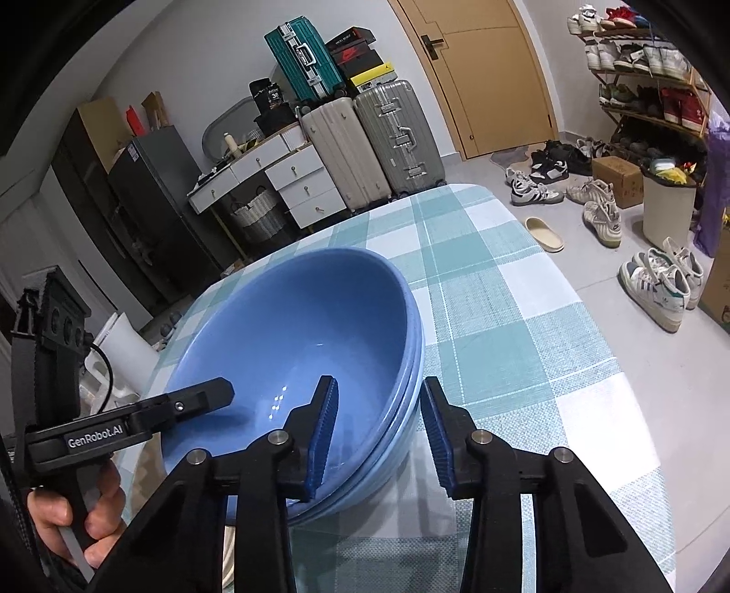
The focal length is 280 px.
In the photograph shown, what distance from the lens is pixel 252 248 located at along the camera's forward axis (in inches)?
85.83

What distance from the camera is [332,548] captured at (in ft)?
0.493

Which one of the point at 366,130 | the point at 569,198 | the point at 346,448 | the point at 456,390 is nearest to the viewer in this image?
the point at 346,448

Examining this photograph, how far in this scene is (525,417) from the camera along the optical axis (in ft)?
0.533

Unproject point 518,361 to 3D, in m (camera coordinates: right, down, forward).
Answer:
(0.109, 0.038, 0.195)

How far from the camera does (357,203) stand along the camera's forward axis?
1848mm

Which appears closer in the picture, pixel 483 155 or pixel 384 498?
pixel 384 498

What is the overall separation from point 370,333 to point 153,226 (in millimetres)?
2676

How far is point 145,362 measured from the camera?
596 mm

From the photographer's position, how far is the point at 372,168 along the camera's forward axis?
1668mm

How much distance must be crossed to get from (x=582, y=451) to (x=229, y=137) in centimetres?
225.7

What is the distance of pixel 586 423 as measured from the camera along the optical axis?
5.34 inches

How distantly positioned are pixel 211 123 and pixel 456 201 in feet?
8.120

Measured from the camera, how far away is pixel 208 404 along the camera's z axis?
16.3 centimetres

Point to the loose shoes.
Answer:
(656, 282)

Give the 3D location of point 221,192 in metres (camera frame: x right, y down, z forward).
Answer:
(-1.172, -0.903, 1.705)

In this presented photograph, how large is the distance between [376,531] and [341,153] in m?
1.884

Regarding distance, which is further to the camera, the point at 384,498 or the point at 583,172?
the point at 583,172
